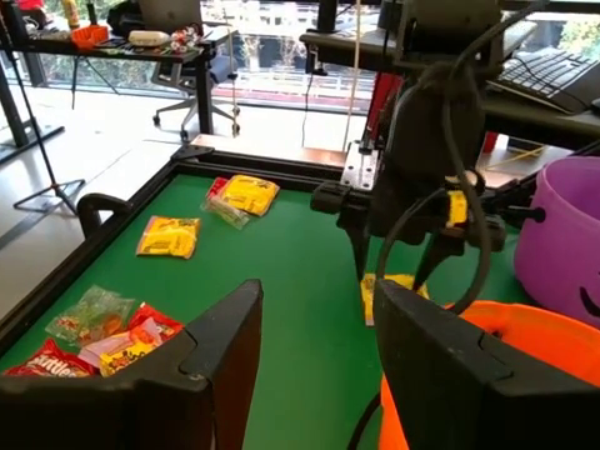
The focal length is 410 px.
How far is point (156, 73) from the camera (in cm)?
273.7
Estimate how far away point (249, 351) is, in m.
0.084
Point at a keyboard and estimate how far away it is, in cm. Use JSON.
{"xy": [555, 76], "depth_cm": 87.2}
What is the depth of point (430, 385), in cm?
7.3
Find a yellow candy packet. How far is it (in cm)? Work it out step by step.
Position in the image: (249, 193)
Endpoints: (226, 184), (271, 201)
Apparent span = √((271 - 226)² + (201 - 184)²) = 48 px
Physical span ≈ 7.7 cm
Depth = focal length × physical span / apparent span = 410 × 7.7 / 48 = 65.8 cm
